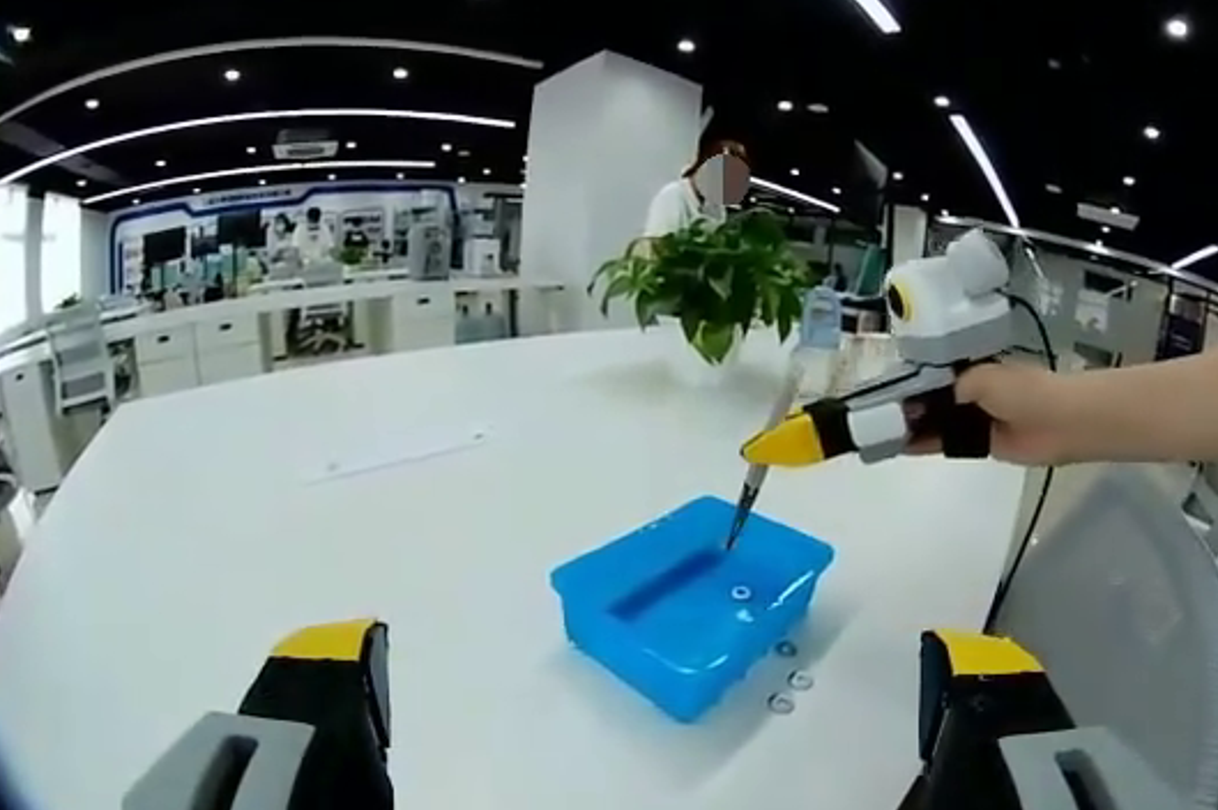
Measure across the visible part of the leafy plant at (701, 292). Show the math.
Real size: about 31.3 cm
Endpoints: (636, 316), (796, 259)
Size in pixels = sqrt((796 - 636)^2 + (316 - 259)^2) = 170 px
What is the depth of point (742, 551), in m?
0.375
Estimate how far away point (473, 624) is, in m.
0.292
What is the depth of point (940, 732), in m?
0.062
